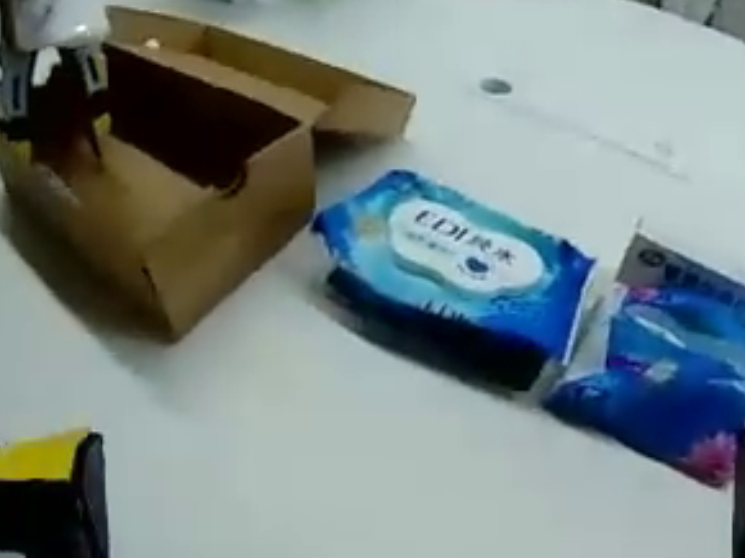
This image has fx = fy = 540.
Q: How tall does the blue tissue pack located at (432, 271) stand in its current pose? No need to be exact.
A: about 5 centimeters
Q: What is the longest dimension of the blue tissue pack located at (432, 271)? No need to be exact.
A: about 18 centimeters
